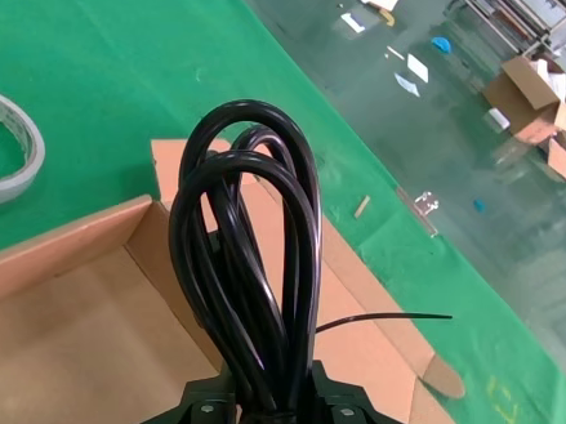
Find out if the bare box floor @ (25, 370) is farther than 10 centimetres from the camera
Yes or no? Yes.
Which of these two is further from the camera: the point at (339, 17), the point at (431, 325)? point at (339, 17)
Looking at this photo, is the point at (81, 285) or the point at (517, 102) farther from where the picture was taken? point at (517, 102)
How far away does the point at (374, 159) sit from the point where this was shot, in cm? 66.5
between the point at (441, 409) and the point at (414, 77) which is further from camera point at (414, 77)
